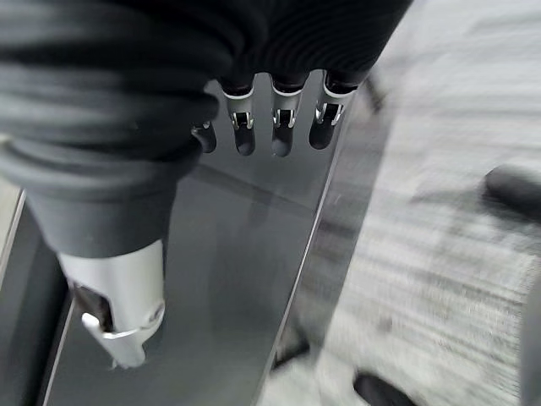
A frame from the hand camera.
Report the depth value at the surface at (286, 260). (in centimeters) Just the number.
43.2

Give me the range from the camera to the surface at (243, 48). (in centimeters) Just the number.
6.4

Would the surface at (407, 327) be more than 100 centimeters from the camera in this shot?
Nope.

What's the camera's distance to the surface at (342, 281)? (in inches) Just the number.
26.6

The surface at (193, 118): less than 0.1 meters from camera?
Yep.

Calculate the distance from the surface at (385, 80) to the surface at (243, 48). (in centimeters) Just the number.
79.5

